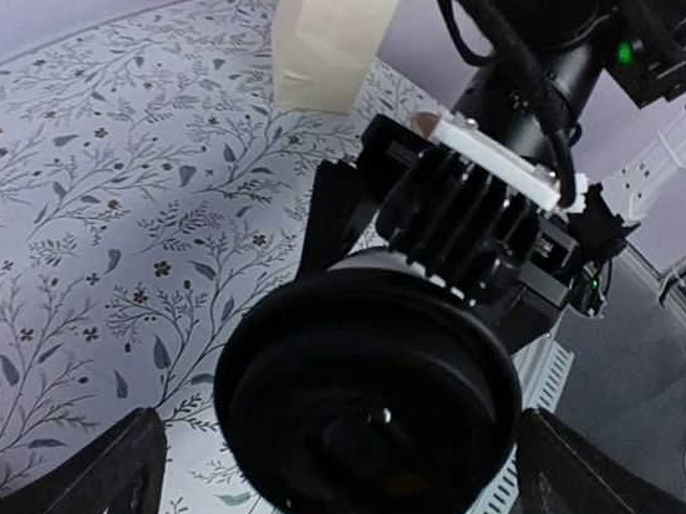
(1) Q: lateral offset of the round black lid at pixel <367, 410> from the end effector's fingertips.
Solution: right by 0.7cm
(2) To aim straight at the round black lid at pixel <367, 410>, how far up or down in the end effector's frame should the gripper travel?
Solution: up by 0.6cm
